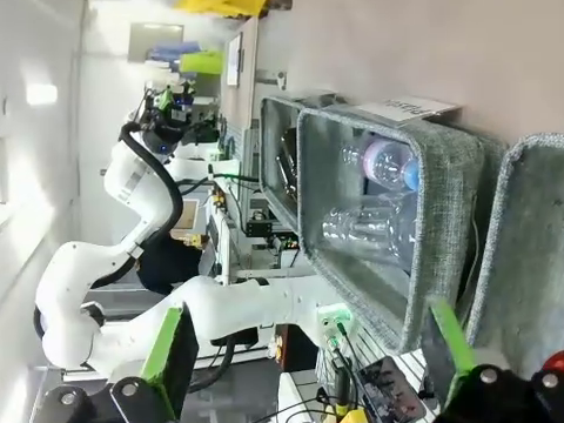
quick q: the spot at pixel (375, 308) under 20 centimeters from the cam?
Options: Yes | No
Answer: No
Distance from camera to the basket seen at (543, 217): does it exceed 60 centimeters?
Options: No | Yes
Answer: No
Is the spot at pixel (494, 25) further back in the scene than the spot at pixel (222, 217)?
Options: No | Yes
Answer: No
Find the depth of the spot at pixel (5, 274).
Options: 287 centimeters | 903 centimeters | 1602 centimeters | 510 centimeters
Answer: 287 centimeters
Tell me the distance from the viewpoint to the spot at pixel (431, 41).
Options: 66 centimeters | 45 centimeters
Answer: 45 centimeters
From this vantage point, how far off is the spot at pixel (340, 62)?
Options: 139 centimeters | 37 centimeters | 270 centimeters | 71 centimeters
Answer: 71 centimeters
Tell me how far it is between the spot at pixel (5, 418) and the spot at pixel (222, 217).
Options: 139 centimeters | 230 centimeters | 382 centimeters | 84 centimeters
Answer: 230 centimeters
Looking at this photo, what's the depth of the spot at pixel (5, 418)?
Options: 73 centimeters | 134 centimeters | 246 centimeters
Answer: 246 centimeters
